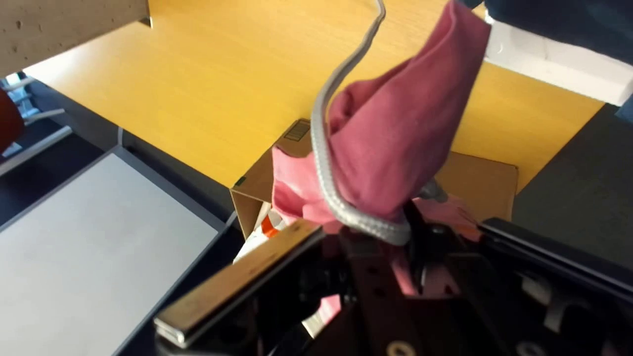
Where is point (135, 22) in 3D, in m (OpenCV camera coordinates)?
(-0.439, -0.383, 0.883)

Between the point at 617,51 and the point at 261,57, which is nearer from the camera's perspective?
the point at 617,51

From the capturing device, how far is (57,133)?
322.3 cm

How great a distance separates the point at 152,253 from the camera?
2.729m

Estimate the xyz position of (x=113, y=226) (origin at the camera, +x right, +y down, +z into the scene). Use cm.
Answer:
(-154.1, 36.0, 274.9)

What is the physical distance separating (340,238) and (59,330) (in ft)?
9.568

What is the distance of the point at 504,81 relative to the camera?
585 mm

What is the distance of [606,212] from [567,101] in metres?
1.061

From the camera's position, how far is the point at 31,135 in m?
3.162

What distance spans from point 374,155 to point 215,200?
9.626 ft

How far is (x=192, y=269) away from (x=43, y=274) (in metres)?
0.950

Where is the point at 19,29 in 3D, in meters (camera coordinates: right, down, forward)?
(-0.488, -0.246, 0.596)

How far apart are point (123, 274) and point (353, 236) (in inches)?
114.83

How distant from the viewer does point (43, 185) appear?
2.918 metres

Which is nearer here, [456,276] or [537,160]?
[456,276]

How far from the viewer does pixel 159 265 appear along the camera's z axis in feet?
8.872

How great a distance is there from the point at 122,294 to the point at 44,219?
2.677 feet

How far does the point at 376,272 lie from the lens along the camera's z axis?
9.6 centimetres

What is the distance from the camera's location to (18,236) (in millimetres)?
2541

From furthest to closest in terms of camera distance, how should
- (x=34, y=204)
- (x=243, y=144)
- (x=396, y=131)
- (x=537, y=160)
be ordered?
(x=34, y=204) → (x=243, y=144) → (x=537, y=160) → (x=396, y=131)

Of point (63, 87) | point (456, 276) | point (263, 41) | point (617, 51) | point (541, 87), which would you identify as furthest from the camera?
point (63, 87)

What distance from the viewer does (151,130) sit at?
3.750ft

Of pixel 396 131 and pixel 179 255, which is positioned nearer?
pixel 396 131
